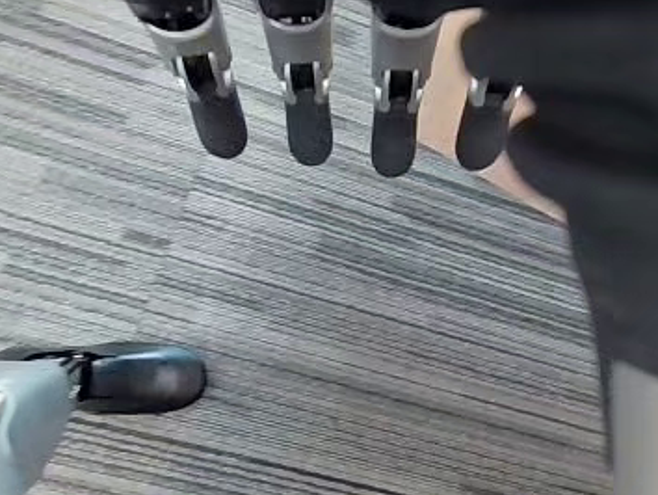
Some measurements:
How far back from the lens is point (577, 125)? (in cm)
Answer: 6.1 cm.
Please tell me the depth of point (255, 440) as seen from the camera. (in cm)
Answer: 52.5 cm.
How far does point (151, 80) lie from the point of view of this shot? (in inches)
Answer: 24.8 in.
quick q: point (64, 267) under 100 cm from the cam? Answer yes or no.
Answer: Yes.
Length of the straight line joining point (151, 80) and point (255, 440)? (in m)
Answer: 0.387 m.
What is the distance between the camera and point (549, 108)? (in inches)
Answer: 2.5 in.
